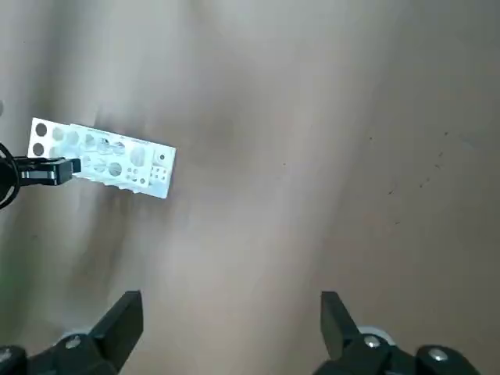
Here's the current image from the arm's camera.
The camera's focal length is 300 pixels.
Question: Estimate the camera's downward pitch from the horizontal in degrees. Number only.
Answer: 81

